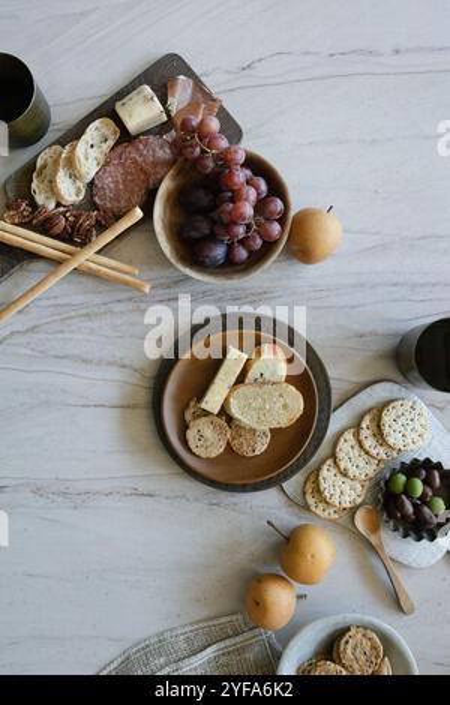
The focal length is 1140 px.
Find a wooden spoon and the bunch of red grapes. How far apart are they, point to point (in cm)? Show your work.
Wooden spoon: pixel (374, 536), depth ≈ 138.8 cm
Bunch of red grapes: pixel (224, 198), depth ≈ 131.2 cm
Difference across the image ≈ 44.0 cm
Depth difference = 138.8 − 131.2 = 7.6 cm
Total distance = √(difference across the image² + depth difference²) = √(44.0² + 7.6²) = 44.7 cm
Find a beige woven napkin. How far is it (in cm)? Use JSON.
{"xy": [201, 651], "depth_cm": 138.5}
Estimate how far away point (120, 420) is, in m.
1.389
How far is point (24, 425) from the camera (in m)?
1.384
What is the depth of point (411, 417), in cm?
139.2
